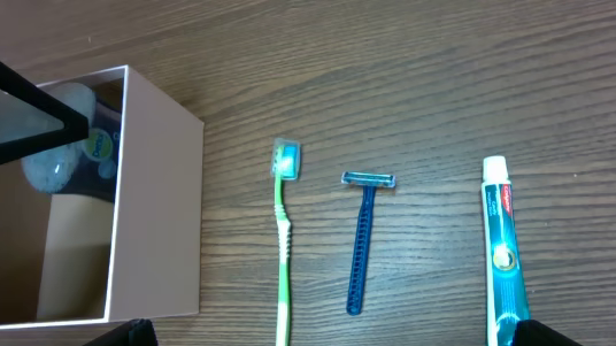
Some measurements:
If the toothpaste tube at pixel (508, 310) were pushed straight away from the green toothbrush at pixel (286, 160), which way would it move from the camera's view, left or right?
=> Right
Asked which side of the toothpaste tube at pixel (508, 310) the blue razor at pixel (370, 182) is on, which answer would be the truth, left or right?
=> Left
Working up from the photo's lower edge, would the green toothbrush at pixel (286, 160) be met sooner than the toothpaste tube at pixel (508, 310)?
=> No
